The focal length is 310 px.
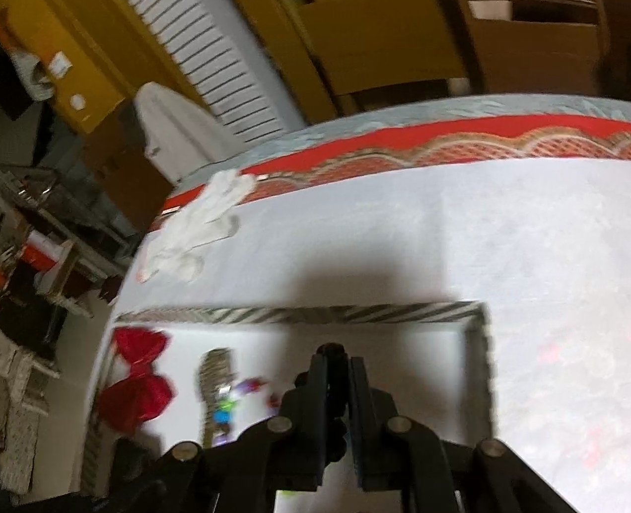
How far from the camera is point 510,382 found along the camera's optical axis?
0.130 m

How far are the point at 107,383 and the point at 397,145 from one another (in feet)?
1.243

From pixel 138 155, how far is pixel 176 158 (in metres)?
0.165

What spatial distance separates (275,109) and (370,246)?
805mm

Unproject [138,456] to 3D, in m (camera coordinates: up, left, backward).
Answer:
(-0.150, 0.143, -0.169)

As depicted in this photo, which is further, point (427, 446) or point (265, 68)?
point (265, 68)

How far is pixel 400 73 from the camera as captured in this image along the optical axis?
614 mm

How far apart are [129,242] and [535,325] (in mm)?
2376

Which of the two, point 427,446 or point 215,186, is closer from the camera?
point 427,446

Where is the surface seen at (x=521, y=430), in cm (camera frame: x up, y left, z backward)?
(-8.8, -10.7, -11.2)

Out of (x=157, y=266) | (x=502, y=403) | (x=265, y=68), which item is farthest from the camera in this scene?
(x=265, y=68)

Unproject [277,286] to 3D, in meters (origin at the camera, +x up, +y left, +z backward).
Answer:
(-0.023, 0.030, -0.240)

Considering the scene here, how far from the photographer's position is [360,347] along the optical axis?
0.583 feet

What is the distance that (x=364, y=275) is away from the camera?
21.1 centimetres

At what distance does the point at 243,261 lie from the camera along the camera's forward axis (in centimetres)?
27.5

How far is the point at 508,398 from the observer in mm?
125

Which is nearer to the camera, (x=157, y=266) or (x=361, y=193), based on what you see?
(x=361, y=193)

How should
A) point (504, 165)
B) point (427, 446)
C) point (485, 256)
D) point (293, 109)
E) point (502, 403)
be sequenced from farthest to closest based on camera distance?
point (293, 109), point (504, 165), point (485, 256), point (502, 403), point (427, 446)

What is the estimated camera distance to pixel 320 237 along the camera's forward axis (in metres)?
0.250

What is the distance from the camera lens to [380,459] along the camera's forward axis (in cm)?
6.0

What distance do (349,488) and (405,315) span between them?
103 millimetres

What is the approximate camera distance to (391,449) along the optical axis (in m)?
0.063

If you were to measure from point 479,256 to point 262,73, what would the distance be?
2.925 ft
